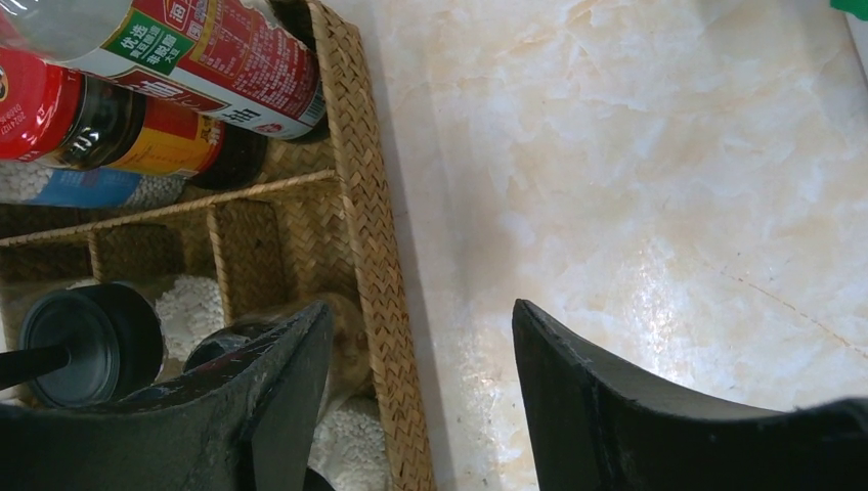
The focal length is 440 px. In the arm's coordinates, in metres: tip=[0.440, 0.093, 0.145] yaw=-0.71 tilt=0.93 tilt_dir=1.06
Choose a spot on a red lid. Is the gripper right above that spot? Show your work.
Red lid: pixel (40, 87)
Spot straight below the gripper: (478, 289)
Error right in the image ≈ -0.149 m
Error up in the image ≈ 0.083 m
Image right, in the arm's axes = (cos(yaw), sin(yaw)) = (cos(-0.71), sin(-0.71)) = (0.758, -0.652)
Image up, in the arm's axes = (-sin(yaw), cos(yaw)) = (0.652, 0.758)
Move = error right × image right + error up × image up = -0.149 × (0.758, -0.652) + 0.083 × (0.652, 0.758) = (-0.059, 0.160) m
Goal = tip + move = (0.440, 0.093) + (-0.059, 0.160) = (0.381, 0.253) m
Distance to move = √((-0.059)² + 0.160²) = 0.171 m
Lined up (within 0.02 m)? 0.171 ≥ 0.02, so no
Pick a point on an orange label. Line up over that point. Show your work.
Orange label: pixel (179, 142)
Spot straight below the gripper: (478, 289)
Error right in the image ≈ -0.147 m
Error up in the image ≈ 0.078 m
Image right, in the arm's axes = (cos(yaw), sin(yaw)) = (cos(-0.71), sin(-0.71)) = (0.758, -0.652)
Image up, in the arm's axes = (-sin(yaw), cos(yaw)) = (0.652, 0.758)
Move = error right × image right + error up × image up = -0.147 × (0.758, -0.652) + 0.078 × (0.652, 0.758) = (-0.061, 0.155) m
Goal = tip + move = (0.440, 0.093) + (-0.061, 0.155) = (0.379, 0.248) m
Distance to move = √((-0.061)² + 0.155²) = 0.167 m
Lined up before moving (within 0.02 m)? 0.167 ≥ 0.02, so no
